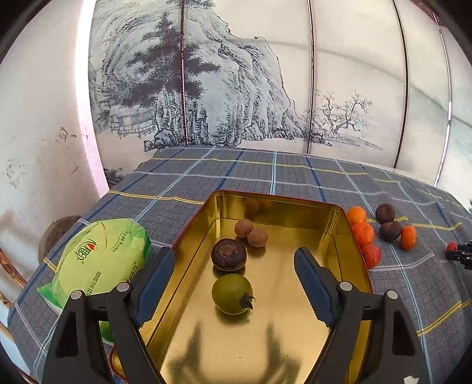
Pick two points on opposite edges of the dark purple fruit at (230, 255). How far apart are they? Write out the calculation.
True size ~ 3.8 cm
Endpoints: (211, 253), (246, 257)
Size in the image = sqrt((246 - 211)**2 + (257 - 253)**2) = 35 px
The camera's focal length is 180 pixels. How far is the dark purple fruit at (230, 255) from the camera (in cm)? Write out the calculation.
Distance from the camera = focal length * true size / size in the image = 180 * 3.8 / 35 = 19.5 cm
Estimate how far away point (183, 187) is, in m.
0.357
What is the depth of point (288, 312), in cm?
14.3
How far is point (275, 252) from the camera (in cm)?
21.2
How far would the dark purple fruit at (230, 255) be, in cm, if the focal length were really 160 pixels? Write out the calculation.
Distance from the camera = focal length * true size / size in the image = 160 * 3.8 / 35 = 17.4 cm
